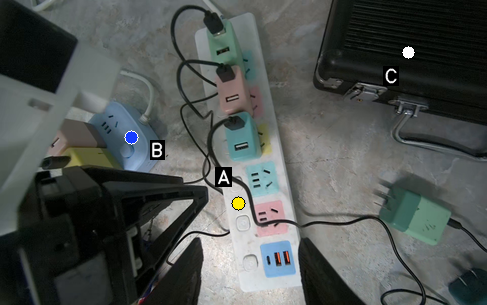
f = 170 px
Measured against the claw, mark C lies right.
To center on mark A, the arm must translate left.
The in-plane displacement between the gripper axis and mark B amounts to 6.1 inches to the left and 0.1 inches up.
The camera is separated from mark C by 5.9 inches.
